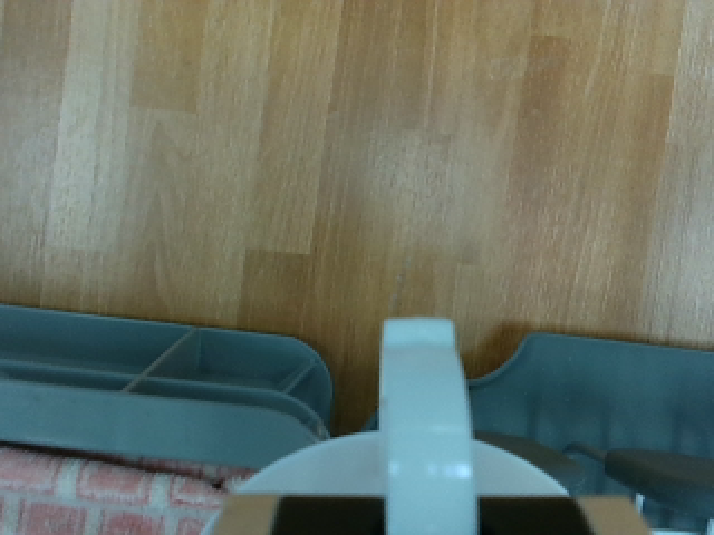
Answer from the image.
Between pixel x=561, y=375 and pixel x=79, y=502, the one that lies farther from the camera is pixel x=561, y=375.
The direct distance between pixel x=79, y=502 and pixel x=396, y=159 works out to 7 in.
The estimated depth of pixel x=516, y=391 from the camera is 11 in.
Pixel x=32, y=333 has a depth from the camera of 11 in.
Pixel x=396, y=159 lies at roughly 11 in from the camera.
